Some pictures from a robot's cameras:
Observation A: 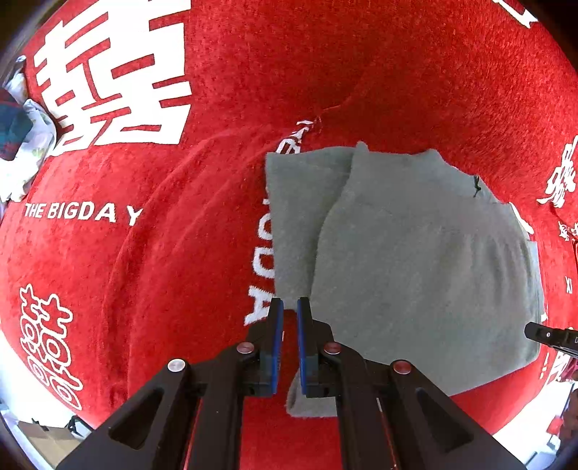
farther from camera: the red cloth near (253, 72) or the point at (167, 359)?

The red cloth near (253, 72).

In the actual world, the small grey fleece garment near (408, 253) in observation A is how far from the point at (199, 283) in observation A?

About 19.1 cm.

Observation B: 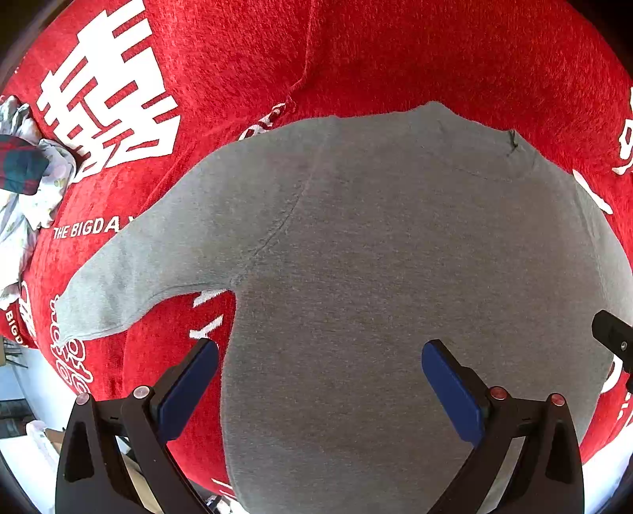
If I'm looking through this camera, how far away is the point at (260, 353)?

About 16.2 cm.

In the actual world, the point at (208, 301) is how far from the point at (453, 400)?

About 18.6 cm.

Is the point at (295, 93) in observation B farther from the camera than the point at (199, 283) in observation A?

Yes.

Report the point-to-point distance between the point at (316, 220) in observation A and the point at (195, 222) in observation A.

About 11.6 cm.

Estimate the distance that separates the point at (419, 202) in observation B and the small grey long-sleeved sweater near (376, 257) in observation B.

About 5.7 cm.

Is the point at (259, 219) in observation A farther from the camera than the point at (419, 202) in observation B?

Yes.

